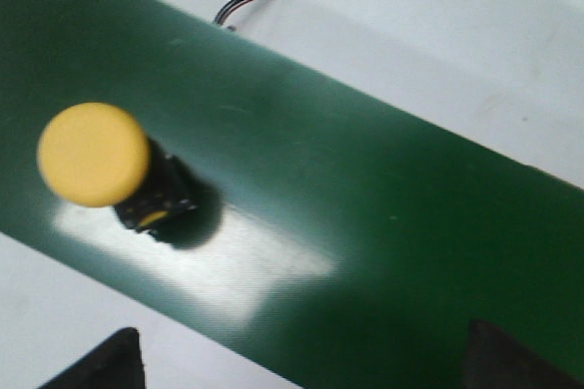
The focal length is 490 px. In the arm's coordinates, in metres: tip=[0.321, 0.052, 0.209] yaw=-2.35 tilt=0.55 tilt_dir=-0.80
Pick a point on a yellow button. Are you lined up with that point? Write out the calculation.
Yellow button: at (92, 145)
Spot straight below the gripper: (309, 342)
Error right in the image ≈ -0.065 m
Error up in the image ≈ 0.063 m
Image right, in the arm's axes = (cos(yaw), sin(yaw)) = (cos(-2.35), sin(-2.35)) = (-0.703, -0.711)
Image up, in the arm's axes = (-sin(yaw), cos(yaw)) = (0.711, -0.703)
Move = error right × image right + error up × image up = -0.065 × (-0.703, -0.711) + 0.063 × (0.711, -0.703) = (0.090, 0.002) m
Target = tip + move = (0.321, 0.052) + (0.090, 0.002) = (0.411, 0.054) m
Length of the move = √(0.090² + 0.002²) = 0.090 m
Lined up (within 0.02 m)? 0.090 ≥ 0.02, so no
